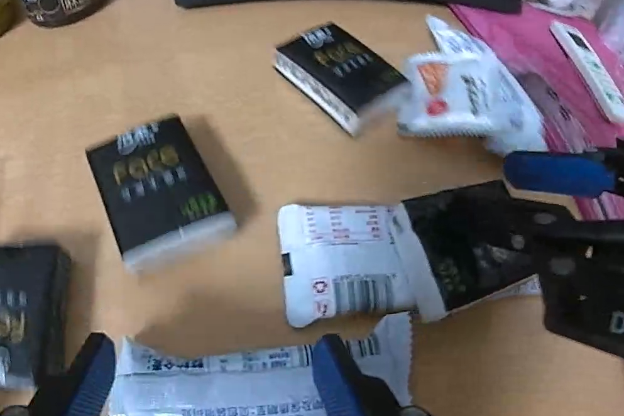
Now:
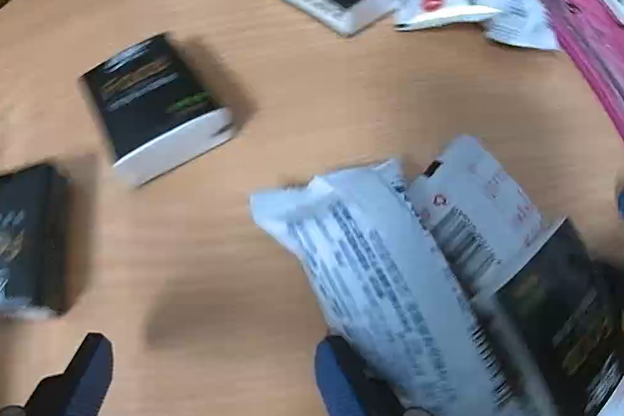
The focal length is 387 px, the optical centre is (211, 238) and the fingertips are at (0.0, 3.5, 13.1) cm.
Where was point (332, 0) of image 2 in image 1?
[342, 100]
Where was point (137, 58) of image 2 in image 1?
[150, 144]
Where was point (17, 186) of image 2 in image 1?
[20, 264]
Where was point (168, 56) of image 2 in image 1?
[181, 146]
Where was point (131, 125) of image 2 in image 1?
[141, 216]
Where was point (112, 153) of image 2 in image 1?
[117, 238]
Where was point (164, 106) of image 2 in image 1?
[175, 202]
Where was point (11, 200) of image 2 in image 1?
[13, 279]
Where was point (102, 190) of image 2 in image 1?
[103, 273]
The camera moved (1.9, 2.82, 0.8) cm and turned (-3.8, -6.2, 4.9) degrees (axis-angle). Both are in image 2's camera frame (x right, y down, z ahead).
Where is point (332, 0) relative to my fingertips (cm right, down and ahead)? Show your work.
Same point in image 1: (342, 100)
Lens distortion: too large to triangulate
Depth by eye ≈ 15.0 cm
Right of the camera ≈ 5.7 cm
Down from the camera ≈ -11.1 cm
From the fingertips = (right, down, depth) - fingertips = (5.7, -11.1, 15.0) - (0.0, 3.5, 13.1) = (5.7, -14.6, 1.9) cm
Between the fingers? no
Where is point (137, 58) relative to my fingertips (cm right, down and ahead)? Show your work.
Same point in image 1: (150, 144)
Lens distortion: too large to triangulate
Depth by eye ≈ 15.6 cm
Right of the camera ≈ -3.3 cm
Down from the camera ≈ -8.0 cm
From the fingertips = (right, down, depth) - fingertips = (-3.3, -8.0, 15.6) - (0.0, 3.5, 13.1) = (-3.3, -11.5, 2.5) cm
Between the fingers? no
